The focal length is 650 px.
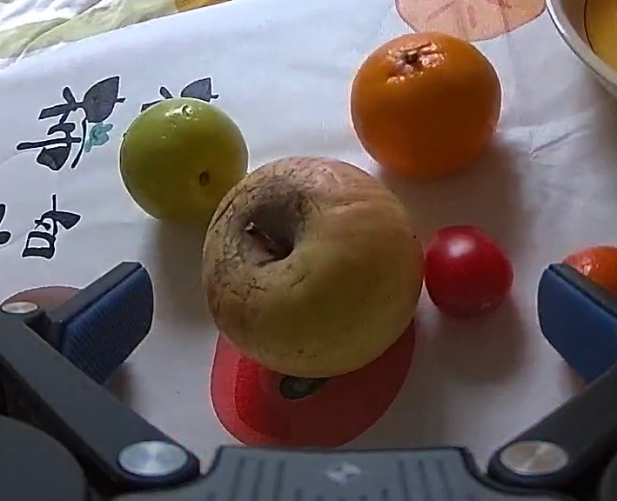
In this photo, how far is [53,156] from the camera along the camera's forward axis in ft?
1.135

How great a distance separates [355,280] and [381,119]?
8.2 cm

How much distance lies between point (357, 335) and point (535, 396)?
0.065m

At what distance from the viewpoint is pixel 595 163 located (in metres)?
0.243

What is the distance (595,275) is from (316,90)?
177 mm

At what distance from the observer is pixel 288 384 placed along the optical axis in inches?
9.23

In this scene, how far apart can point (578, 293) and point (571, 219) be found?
0.423 feet

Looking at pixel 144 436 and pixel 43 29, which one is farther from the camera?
pixel 43 29

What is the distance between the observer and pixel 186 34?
37.7cm

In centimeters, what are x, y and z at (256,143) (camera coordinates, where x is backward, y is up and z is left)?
(-30.6, 5.1, 2.5)

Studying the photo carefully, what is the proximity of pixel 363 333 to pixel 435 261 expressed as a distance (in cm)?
4.2

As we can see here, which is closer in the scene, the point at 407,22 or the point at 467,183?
the point at 467,183

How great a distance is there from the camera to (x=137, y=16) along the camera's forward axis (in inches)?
30.47

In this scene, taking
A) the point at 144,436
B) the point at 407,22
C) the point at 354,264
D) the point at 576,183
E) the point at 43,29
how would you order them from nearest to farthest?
the point at 144,436 < the point at 354,264 < the point at 576,183 < the point at 407,22 < the point at 43,29

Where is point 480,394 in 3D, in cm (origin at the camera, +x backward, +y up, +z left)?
(-21.1, -5.0, -5.7)

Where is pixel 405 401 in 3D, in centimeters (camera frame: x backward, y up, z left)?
(-21.8, -5.3, -3.2)

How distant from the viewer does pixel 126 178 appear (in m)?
0.268

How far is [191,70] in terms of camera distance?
0.354 m

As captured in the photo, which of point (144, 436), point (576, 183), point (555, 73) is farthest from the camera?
point (555, 73)

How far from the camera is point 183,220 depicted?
275mm

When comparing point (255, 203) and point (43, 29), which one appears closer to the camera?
point (255, 203)

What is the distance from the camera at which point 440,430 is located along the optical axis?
208mm

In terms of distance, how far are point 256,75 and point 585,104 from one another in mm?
170
